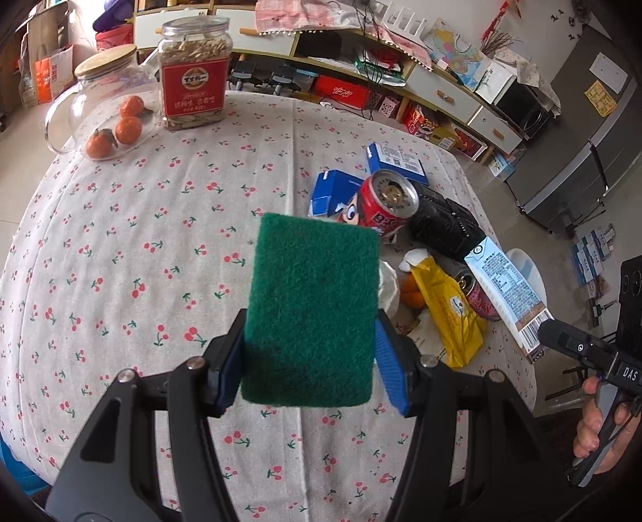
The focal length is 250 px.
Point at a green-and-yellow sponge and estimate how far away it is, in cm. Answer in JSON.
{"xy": [313, 309], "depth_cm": 10.0}
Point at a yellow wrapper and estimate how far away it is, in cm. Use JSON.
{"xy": [450, 313], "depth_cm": 21.2}
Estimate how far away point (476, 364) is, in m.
0.229
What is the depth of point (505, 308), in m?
0.142
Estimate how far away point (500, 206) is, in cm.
116.4
